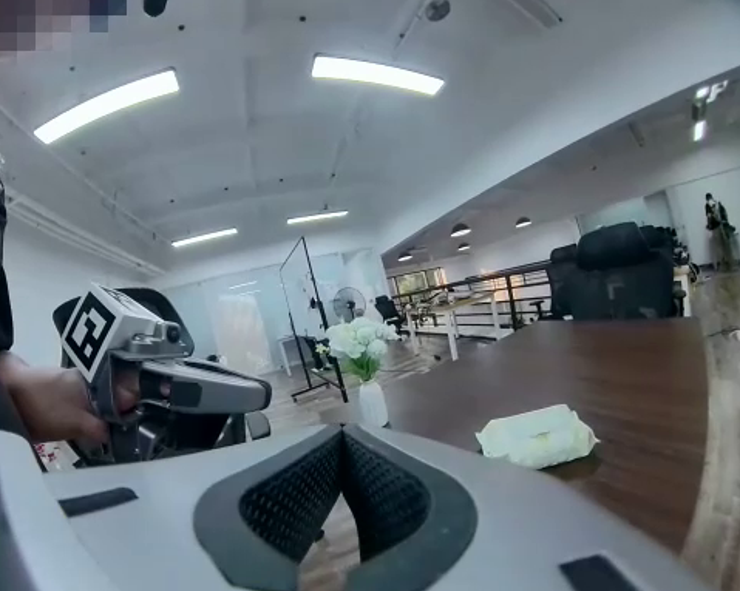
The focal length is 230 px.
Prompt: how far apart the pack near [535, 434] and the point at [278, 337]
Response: around 15.8ft

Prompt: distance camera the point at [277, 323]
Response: around 15.1ft

